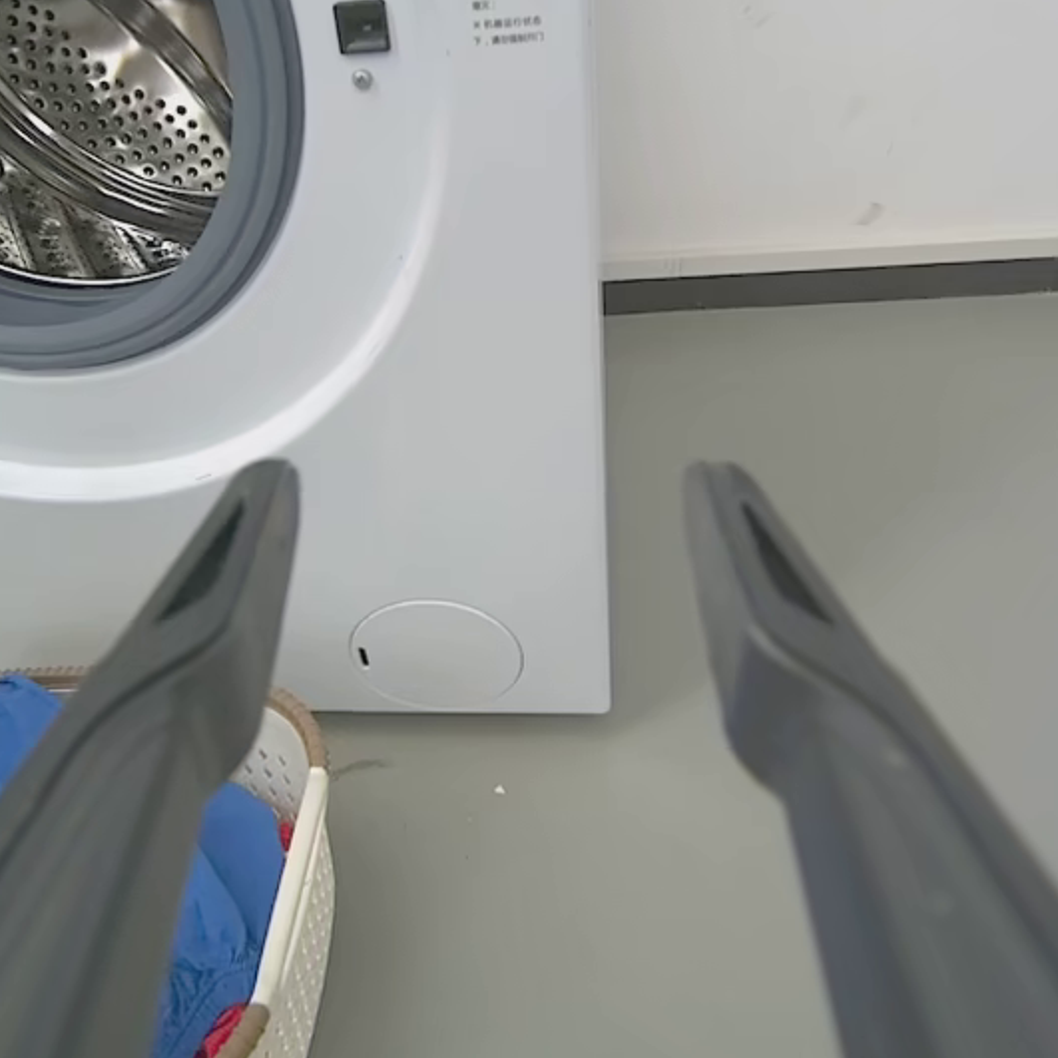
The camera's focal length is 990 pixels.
How wide must the gripper open to fit around the round filter cover?
=> 11.2 centimetres
How far back from the lens is the round filter cover?
=> 64.5 centimetres
